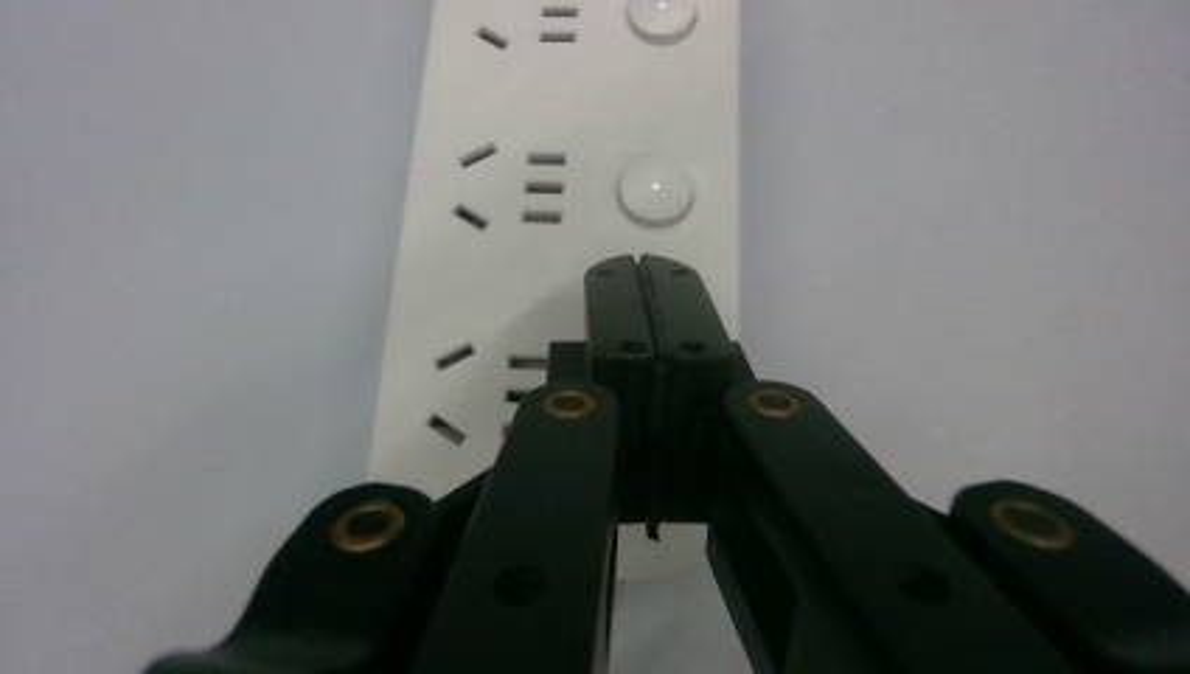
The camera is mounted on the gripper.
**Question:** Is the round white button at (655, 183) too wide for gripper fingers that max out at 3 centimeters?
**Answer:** no

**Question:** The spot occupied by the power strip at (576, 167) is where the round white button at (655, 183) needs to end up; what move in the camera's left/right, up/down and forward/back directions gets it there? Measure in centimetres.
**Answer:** left 1.6 centimeters, then up 0.4 centimeters, then forward 0.3 centimeters

